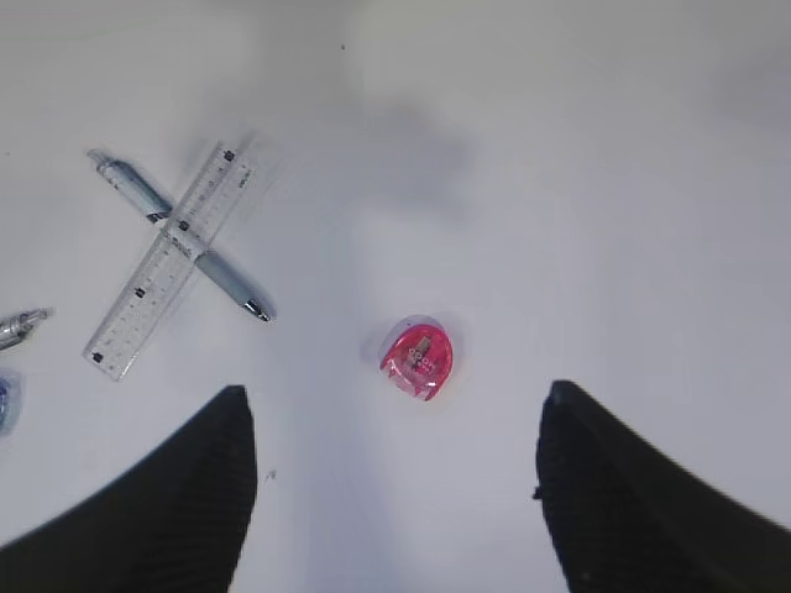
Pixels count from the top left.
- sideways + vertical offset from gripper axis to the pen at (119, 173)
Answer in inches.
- Move the gripper 6.3 in to the left and 1.0 in down.
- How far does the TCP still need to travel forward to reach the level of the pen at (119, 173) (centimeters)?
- Still 26.6 cm.
